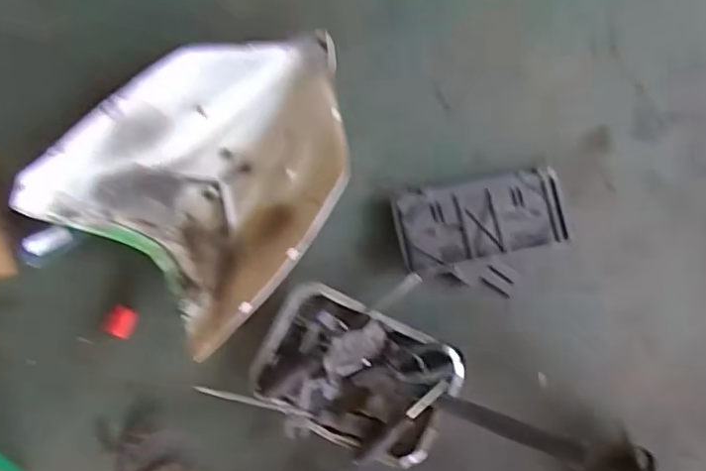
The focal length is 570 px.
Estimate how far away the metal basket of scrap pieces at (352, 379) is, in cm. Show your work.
Edges: (256, 352), (434, 439)
Physical size: about 31.3 cm
Size in pixels = sqrt((434 - 256)^2 + (439 - 352)^2) = 198 px
Depth = focal length * physical size / size in pixels = 570 * 31.3 / 198 = 90.1 cm
